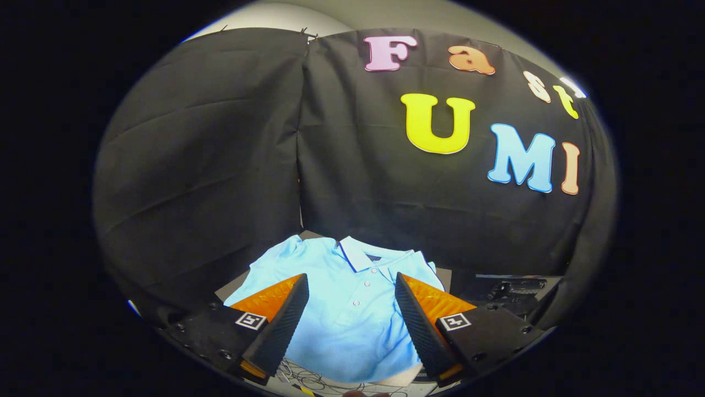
Question: What's the distance from my viewpoint to the spot at [303, 192]?
Options: 17 inches | 33 inches
Answer: 33 inches

Question: What distance separates the spot at [340, 181] from the camera?
Options: 68 inches | 7 inches | 15 inches | 32 inches
Answer: 32 inches

Question: How much distance separates the camera from the spot at [456, 219]?
Options: 30 inches | 56 inches
Answer: 30 inches

Question: What's the distance to the spot at [366, 127] from the camera position?
Options: 7 inches | 28 inches | 14 inches | 57 inches
Answer: 28 inches

Question: Which one is closer up, the spot at [436, 255] or the spot at [456, 106]?
Options: the spot at [436, 255] | the spot at [456, 106]
Answer: the spot at [456, 106]

